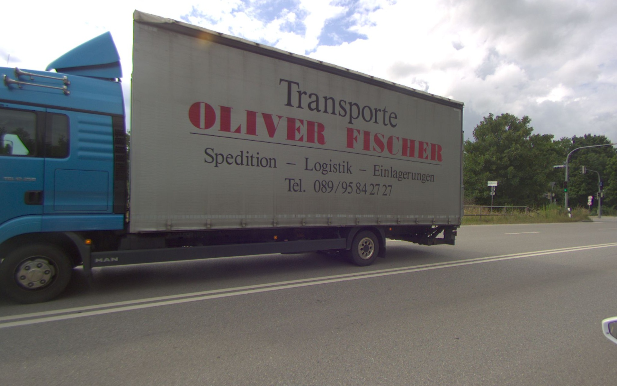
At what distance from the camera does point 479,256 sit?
26.6 ft

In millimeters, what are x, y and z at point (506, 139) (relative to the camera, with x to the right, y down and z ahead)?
(20299, -5519, 32731)

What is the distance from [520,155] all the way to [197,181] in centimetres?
3372

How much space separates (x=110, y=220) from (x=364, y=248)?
20.3 feet

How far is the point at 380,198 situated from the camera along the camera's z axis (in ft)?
22.9

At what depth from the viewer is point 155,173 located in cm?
485

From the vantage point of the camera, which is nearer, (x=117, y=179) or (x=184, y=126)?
(x=117, y=179)

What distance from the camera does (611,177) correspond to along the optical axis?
2058 inches

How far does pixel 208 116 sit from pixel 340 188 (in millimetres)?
2829

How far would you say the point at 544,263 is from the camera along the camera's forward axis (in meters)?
7.30

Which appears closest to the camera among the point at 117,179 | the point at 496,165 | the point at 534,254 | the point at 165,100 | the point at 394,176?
the point at 117,179

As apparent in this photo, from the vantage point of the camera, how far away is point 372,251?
837 centimetres

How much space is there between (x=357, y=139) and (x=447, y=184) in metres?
3.06

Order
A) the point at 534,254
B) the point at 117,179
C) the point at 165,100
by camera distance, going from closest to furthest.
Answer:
the point at 117,179 → the point at 165,100 → the point at 534,254

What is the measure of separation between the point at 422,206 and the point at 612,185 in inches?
2526

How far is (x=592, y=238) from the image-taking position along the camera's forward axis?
1245cm

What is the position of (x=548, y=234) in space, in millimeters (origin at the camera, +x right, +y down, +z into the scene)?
(10260, 1609, 13655)

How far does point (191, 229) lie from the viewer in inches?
211

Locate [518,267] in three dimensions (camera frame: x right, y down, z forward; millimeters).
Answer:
(4376, 1468, 6680)

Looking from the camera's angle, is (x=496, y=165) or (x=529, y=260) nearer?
(x=529, y=260)

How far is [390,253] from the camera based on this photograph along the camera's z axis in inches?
290

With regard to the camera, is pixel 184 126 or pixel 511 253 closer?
pixel 184 126

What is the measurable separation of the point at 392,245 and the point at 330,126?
3011mm
